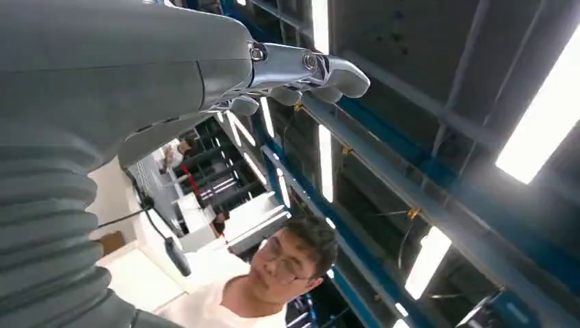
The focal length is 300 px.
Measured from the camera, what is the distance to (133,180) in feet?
1.787
